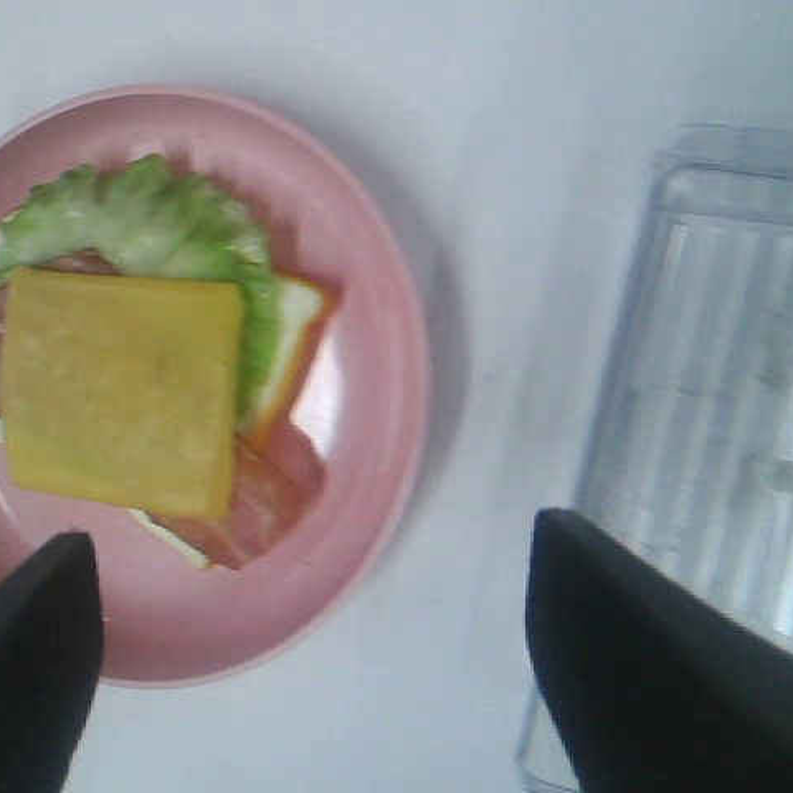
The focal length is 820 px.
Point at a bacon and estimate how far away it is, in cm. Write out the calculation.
Position in the image: (266, 499)
Opposite edges: (195, 547), (278, 471)
Span in pixels = √((278 - 195)² + (547 - 471)²) = 113 px
Physical span ≈ 4.0 cm
Distance from the camera = focal length · physical span / span in pixels = 820 · 4.0 / 113 = 29.0 cm
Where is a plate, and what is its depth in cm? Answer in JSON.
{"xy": [185, 623], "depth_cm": 30.6}
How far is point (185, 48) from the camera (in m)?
0.308
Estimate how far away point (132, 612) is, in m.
0.314
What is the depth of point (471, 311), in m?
0.288
